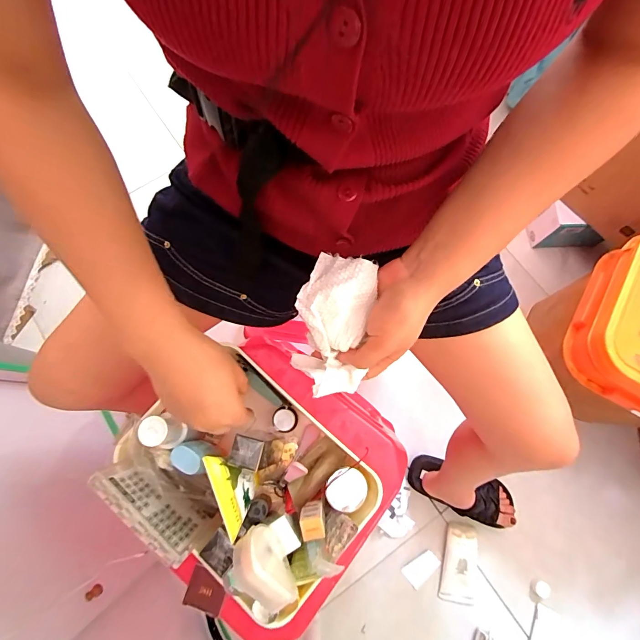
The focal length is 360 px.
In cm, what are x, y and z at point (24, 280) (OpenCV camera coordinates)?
(-81.2, -10.8, 98.8)

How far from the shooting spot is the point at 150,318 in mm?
272

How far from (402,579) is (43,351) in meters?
0.878

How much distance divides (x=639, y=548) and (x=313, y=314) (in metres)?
1.045

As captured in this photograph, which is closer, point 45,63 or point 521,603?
point 45,63

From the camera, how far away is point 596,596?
812 millimetres

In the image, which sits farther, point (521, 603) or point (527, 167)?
point (521, 603)

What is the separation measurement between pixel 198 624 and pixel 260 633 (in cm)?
48.9

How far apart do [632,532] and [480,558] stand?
36.3 cm

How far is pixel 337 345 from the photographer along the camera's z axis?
1.051ft

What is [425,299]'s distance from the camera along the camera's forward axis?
0.952ft

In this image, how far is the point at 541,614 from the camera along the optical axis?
0.814 meters

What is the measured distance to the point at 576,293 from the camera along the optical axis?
2.538 feet

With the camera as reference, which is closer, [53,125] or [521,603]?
[53,125]

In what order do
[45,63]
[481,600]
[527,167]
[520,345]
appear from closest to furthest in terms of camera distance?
[45,63] < [527,167] < [520,345] < [481,600]

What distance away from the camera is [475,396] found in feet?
1.521

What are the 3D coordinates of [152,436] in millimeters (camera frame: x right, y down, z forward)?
(-160, 112, 344)

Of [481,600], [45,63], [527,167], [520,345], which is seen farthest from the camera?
[481,600]

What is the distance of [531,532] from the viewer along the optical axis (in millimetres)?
837

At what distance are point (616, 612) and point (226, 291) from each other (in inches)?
43.67

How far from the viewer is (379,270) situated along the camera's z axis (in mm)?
318

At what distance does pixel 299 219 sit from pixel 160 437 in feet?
0.798

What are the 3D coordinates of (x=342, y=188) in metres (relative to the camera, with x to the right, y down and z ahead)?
(0.017, -0.104, 0.284)
